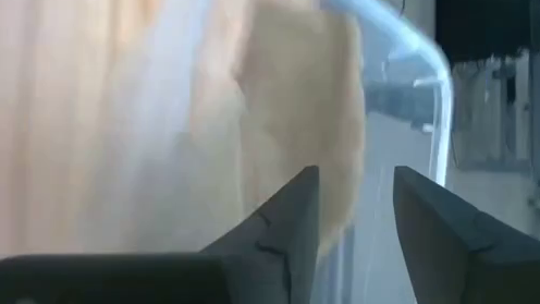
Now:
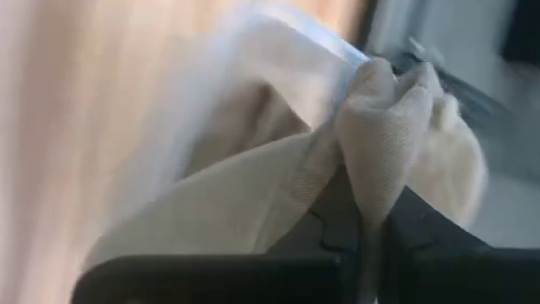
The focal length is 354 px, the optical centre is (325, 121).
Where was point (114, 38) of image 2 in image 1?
[23, 53]
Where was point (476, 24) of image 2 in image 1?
hidden
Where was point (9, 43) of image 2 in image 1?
out of view
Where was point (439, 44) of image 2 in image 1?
hidden
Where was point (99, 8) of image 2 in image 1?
out of view
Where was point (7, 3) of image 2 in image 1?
out of view
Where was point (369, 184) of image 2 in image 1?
on the gripper
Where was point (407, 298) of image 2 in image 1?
on the gripper
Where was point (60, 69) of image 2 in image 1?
out of view
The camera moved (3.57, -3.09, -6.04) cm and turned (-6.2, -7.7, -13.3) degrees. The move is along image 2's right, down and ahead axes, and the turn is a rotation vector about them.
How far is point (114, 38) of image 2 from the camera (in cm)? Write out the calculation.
Match in image 1: (23, 53)
Lens distortion: small
Without the rotation = (23, 53) rotated by (6.2, 7.7, 13.3) degrees = (114, -38)
Disparity in y = -38 − 38 = -76 px
Pixels from centre = -38 − 121 = -159 px
Depth = (focal length × move down − pixels from centre × move ahead) / disparity = (354 × (-3.09) − (-159) × (-6.04)) / (-76) = (-1093.86 − 960.36) / (-76) = -2054.22 / (-76) = 27.0 cm
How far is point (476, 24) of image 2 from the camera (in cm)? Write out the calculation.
Match in image 1: hidden, so can't triangulate
Depth by eye ≈ 195.3 cm
